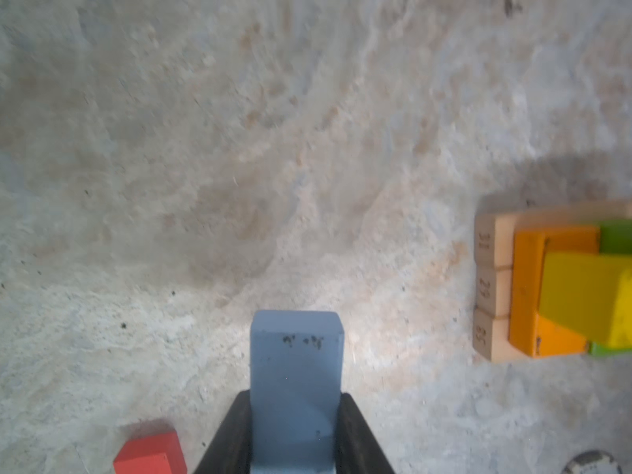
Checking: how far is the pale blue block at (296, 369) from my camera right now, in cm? 7.8 centimeters.
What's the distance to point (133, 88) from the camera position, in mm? Depth: 124 millimeters.
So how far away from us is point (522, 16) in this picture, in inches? I'd say 5.8 inches.
